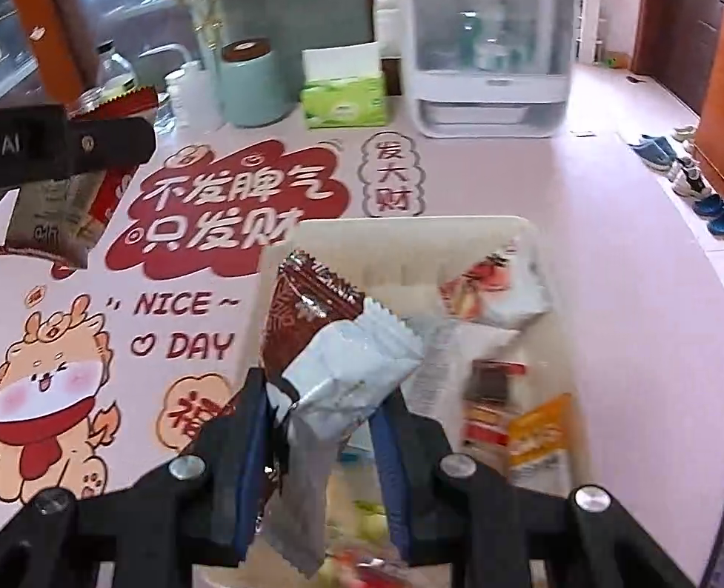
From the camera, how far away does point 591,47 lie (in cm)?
257.9

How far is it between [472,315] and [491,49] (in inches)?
15.71

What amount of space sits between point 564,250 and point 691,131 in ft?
7.583

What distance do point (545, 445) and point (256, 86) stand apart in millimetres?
652

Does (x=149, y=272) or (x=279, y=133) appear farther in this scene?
(x=279, y=133)

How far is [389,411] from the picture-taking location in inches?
4.08

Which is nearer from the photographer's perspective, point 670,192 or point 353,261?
point 353,261

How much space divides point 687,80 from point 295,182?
2995 millimetres

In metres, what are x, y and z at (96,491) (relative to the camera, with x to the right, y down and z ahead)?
(-0.231, 0.183, 0.327)

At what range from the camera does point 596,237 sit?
1.620ft

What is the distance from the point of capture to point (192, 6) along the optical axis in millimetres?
643

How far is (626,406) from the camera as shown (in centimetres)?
35.6

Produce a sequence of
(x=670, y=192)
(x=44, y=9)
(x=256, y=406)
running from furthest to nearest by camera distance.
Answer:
(x=670, y=192) → (x=44, y=9) → (x=256, y=406)

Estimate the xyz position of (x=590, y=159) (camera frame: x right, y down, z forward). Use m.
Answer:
(0.349, -0.194, 0.599)

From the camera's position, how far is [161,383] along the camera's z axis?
40.3cm

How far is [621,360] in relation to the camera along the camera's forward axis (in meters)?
0.387

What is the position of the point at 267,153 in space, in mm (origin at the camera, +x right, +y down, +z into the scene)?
(-142, -213, 655)

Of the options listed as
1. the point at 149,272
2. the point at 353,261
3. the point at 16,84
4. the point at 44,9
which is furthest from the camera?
the point at 16,84

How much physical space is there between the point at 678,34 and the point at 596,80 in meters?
0.755

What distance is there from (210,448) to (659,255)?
555mm

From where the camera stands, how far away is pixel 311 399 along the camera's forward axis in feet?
0.347

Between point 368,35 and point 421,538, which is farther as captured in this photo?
point 368,35

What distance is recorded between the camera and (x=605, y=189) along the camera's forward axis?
55.2cm
